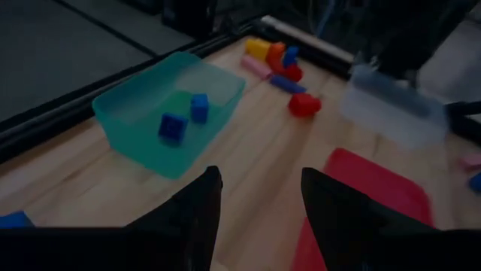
Query: If this photo were flipped top-to-bottom, would the small blue block at <199, 102> appear to the left or right of the red block at <304, 105>?
Result: left
Query: To push the small blue block at <199, 102> away from the gripper, which side of it should your hand go on, right or left, as seen from the camera?
Result: right
